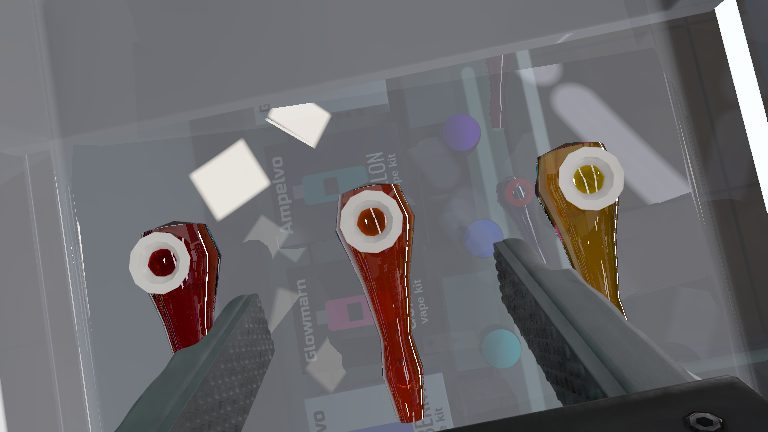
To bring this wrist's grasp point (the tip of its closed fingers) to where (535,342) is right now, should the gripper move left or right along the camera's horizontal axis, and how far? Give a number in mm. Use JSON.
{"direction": "right", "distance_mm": 42}

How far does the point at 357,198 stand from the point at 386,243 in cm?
2.2

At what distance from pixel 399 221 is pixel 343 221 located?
23mm

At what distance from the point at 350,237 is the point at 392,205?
0.070 feet

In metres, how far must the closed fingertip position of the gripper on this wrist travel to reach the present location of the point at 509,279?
0.049

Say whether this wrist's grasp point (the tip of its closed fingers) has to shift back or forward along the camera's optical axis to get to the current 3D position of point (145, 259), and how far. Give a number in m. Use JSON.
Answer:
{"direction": "forward", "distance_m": 0.029}

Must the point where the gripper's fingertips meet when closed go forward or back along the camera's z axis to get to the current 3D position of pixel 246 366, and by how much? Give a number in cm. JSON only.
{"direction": "back", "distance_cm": 2.6}

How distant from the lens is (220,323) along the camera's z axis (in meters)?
0.160

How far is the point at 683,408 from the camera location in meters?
0.065

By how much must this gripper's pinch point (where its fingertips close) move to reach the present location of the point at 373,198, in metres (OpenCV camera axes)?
(-0.003, -0.037, 0.023)

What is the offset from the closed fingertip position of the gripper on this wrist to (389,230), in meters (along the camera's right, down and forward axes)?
(0.003, -0.024, 0.023)

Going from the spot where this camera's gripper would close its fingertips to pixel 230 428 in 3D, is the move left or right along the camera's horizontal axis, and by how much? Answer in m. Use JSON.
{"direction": "left", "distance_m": 0.040}

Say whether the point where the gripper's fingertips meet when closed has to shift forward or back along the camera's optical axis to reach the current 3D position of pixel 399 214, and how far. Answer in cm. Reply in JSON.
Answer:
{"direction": "forward", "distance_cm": 2.2}

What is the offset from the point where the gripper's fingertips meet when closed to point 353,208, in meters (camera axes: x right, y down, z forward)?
(-0.011, -0.033, 0.024)

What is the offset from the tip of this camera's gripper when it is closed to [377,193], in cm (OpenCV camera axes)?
(-0.2, -3.9, 2.3)

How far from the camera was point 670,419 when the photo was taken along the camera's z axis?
64mm

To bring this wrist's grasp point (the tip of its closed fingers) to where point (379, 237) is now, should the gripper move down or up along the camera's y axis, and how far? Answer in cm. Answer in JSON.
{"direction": "up", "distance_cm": 2.1}

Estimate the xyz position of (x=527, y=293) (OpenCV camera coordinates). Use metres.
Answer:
(0.039, 0.021, 0.136)

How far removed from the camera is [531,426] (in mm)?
68

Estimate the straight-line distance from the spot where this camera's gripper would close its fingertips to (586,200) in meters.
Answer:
0.091
